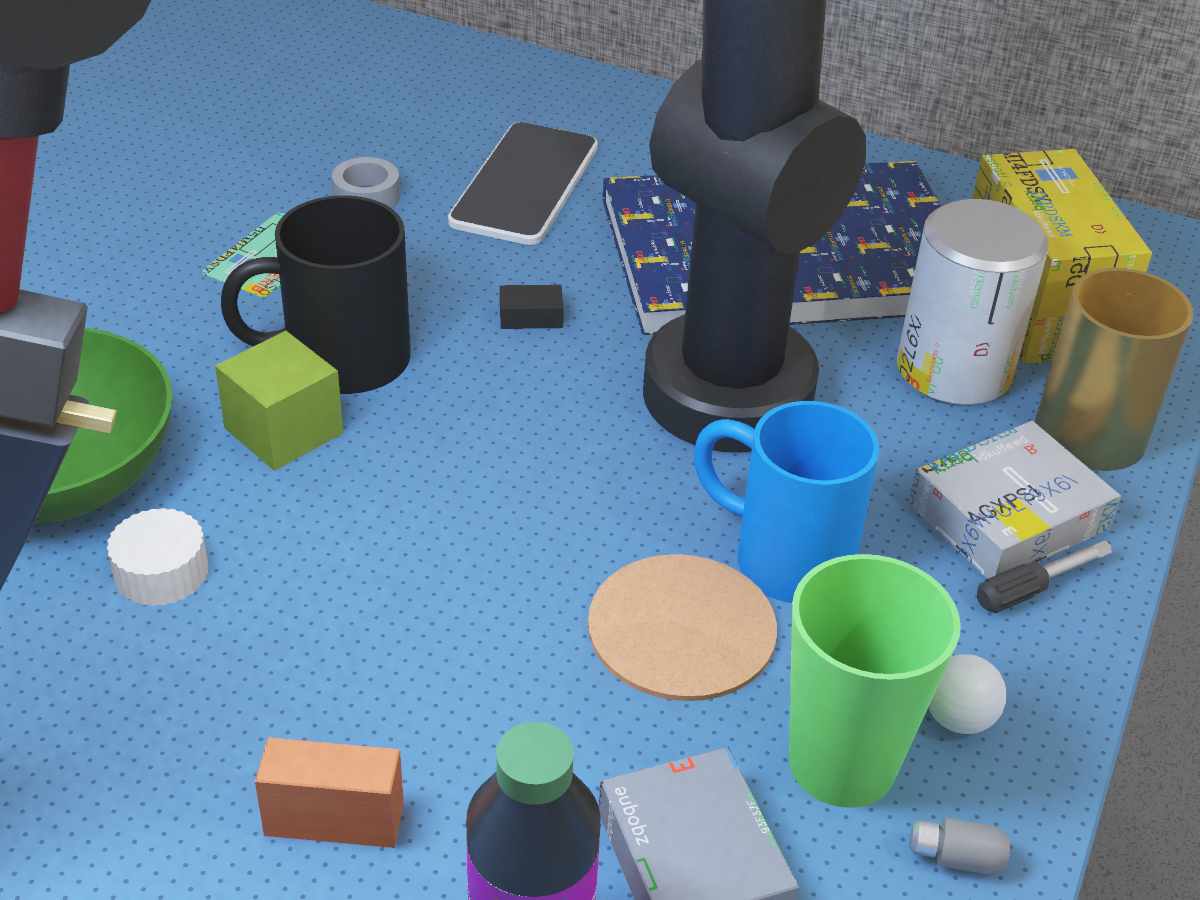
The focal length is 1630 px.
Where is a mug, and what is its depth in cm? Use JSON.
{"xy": [788, 503], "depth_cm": 84.4}
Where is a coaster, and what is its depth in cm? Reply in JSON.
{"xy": [682, 627], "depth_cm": 86.9}
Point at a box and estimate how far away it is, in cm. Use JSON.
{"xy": [1013, 499], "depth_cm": 91.8}
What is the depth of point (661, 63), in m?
1.398
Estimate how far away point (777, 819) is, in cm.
78.5
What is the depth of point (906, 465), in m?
0.978
